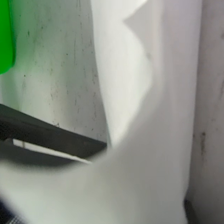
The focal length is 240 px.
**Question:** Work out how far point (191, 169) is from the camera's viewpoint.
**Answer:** 9.2 cm

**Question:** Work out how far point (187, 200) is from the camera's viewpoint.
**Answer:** 9.3 cm

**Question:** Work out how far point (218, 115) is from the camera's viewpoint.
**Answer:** 7.6 cm

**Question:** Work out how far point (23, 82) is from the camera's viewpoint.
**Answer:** 31.5 cm

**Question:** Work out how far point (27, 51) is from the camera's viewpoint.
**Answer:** 28.2 cm

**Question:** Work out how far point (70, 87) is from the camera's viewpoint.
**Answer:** 18.6 cm

